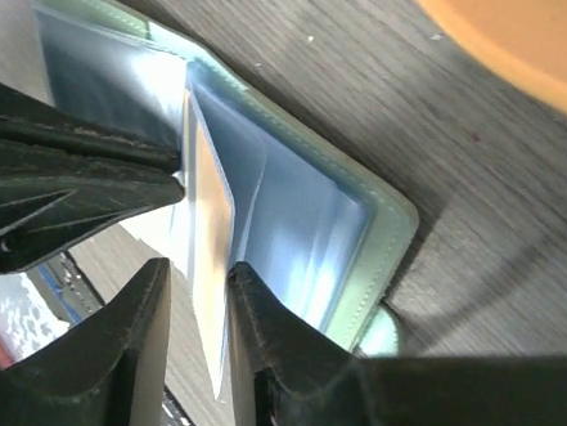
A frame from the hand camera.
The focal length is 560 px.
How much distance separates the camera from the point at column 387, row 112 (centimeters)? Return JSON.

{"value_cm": 13.0}

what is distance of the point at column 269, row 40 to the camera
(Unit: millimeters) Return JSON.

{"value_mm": 145}

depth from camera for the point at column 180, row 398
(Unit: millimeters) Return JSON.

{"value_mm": 318}

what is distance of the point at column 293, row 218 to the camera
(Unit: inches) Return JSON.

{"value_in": 6.3}

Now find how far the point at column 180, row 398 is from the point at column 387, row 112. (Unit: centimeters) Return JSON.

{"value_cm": 24.2}

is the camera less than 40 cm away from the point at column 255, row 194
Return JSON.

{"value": true}

